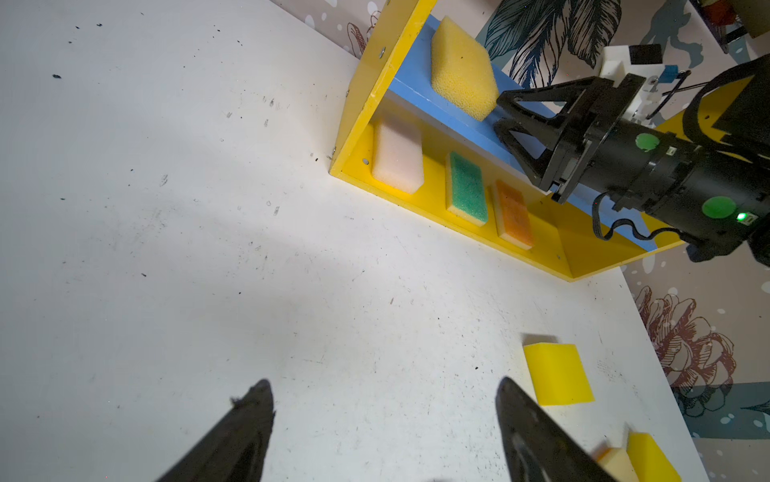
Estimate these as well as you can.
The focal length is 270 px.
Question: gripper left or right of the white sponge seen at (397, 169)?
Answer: Left

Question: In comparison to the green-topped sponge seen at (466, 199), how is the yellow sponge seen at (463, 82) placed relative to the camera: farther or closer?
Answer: Closer

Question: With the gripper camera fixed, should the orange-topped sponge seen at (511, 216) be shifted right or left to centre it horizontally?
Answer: Left

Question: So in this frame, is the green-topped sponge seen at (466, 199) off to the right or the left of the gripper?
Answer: Right

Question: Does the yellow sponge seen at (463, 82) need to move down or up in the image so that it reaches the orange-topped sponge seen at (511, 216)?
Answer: Down

